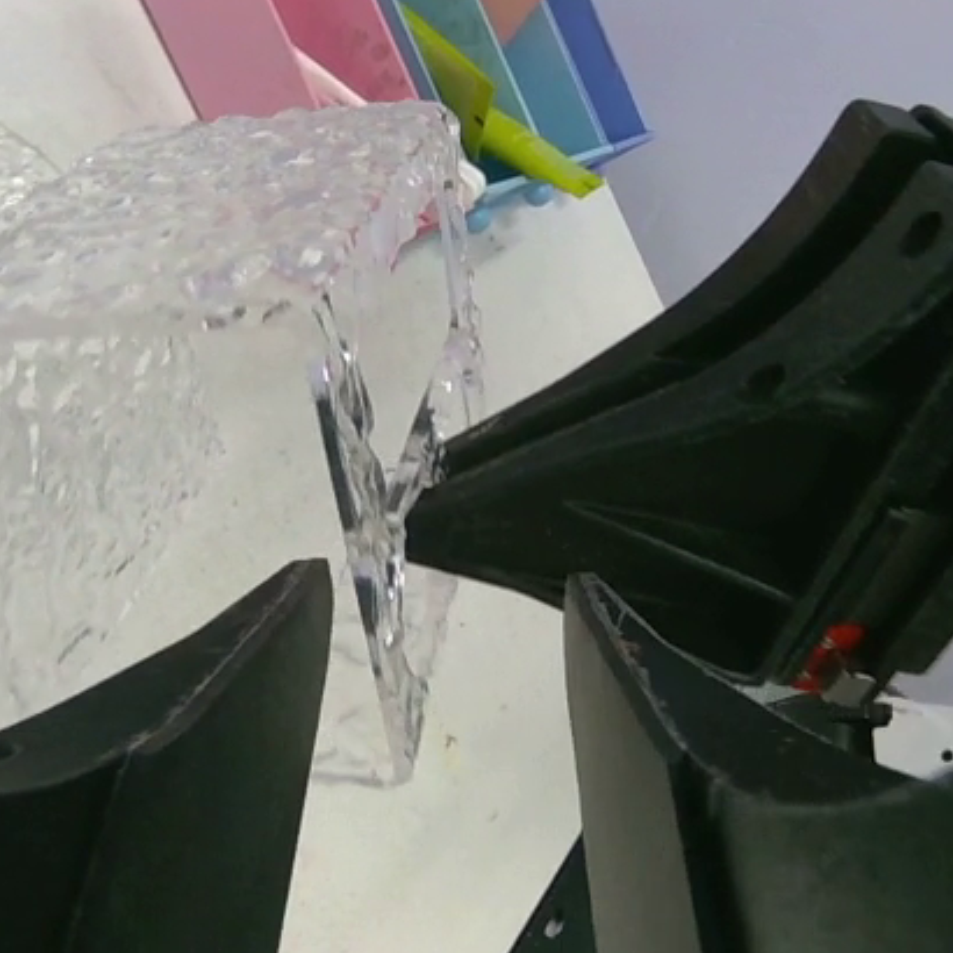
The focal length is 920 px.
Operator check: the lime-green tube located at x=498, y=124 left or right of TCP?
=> Right, no doubt.
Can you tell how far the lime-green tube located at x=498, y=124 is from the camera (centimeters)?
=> It's roughly 49.0 cm from the lens.
